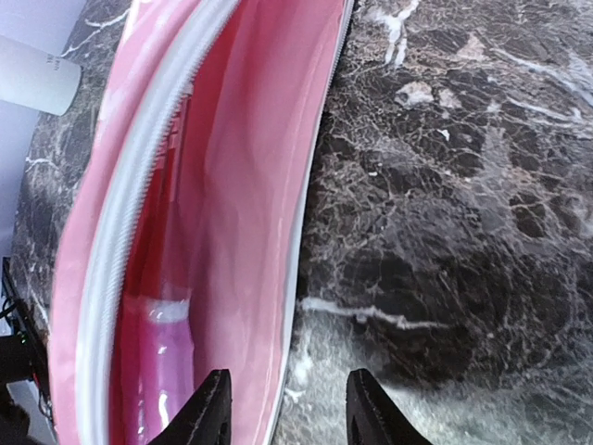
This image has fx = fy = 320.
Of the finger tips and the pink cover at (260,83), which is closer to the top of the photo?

The pink cover at (260,83) is nearer the top of the photo than the finger tips.

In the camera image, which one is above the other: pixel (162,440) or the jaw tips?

The jaw tips appear above pixel (162,440) in the camera image.

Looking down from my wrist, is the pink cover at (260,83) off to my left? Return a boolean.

True

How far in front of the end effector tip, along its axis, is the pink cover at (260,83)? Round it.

10 centimetres.

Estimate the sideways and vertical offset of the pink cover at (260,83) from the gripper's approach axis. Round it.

Left: 1 centimetre; up: 9 centimetres.

